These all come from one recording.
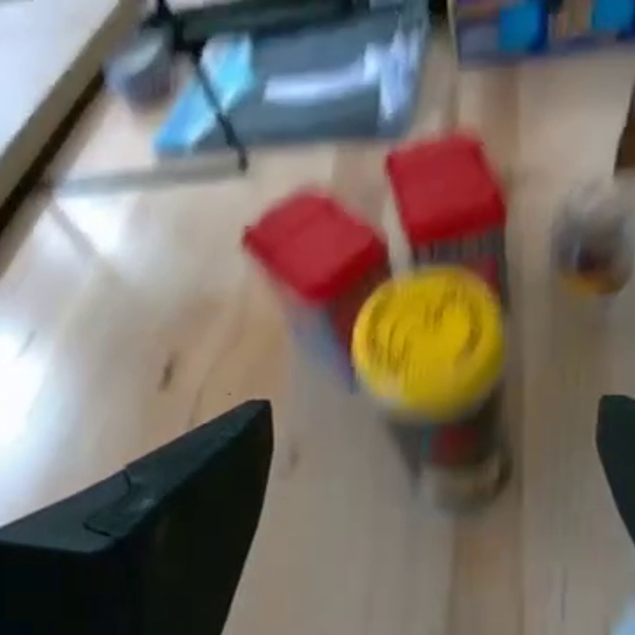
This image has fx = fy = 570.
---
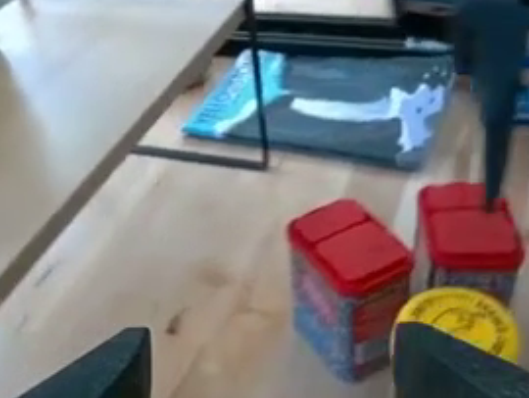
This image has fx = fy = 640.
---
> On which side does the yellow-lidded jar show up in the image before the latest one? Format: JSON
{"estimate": "right"}
